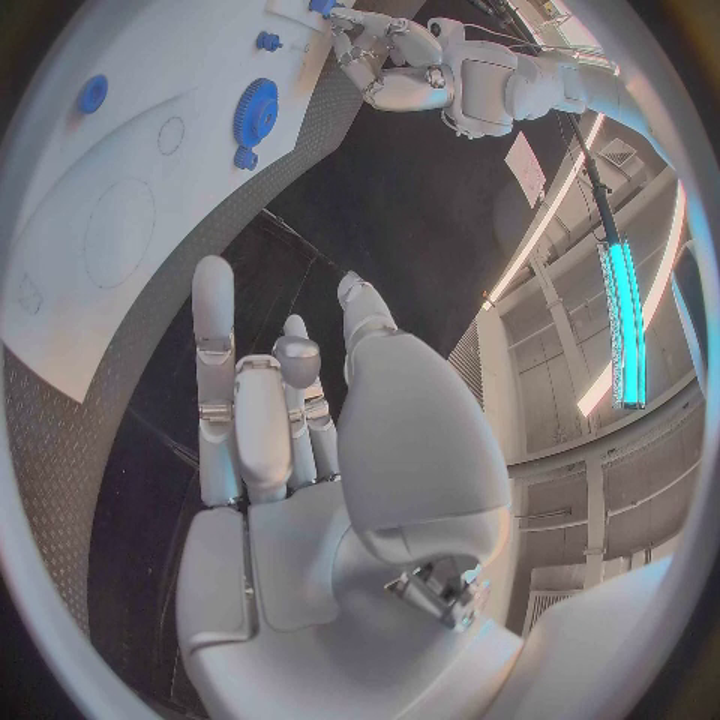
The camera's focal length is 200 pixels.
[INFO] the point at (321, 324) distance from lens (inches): 35.2
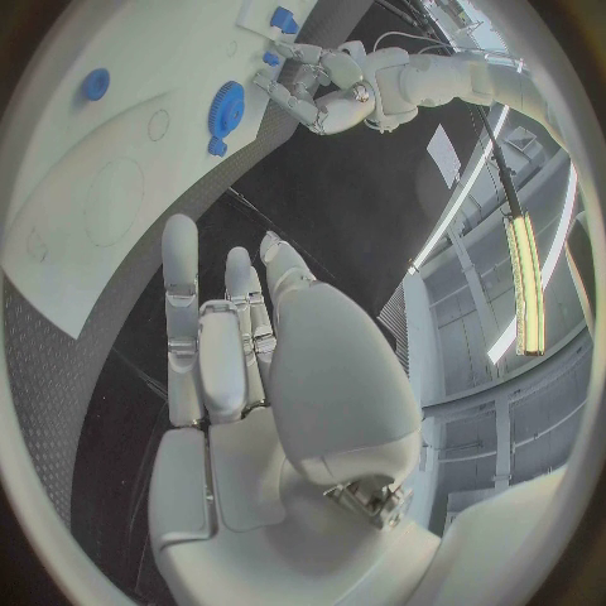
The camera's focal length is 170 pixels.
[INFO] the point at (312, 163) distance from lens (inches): 30.7
